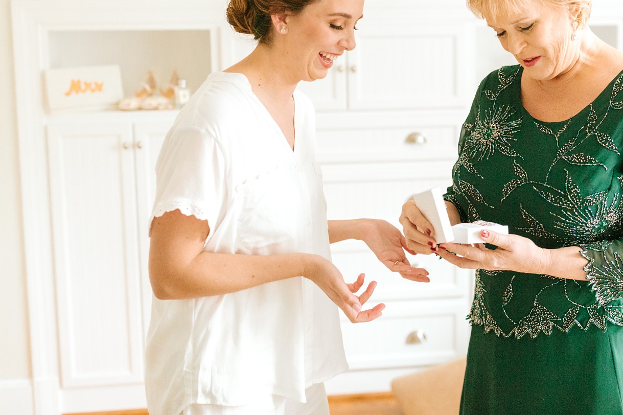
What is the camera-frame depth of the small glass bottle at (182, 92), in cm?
293.2
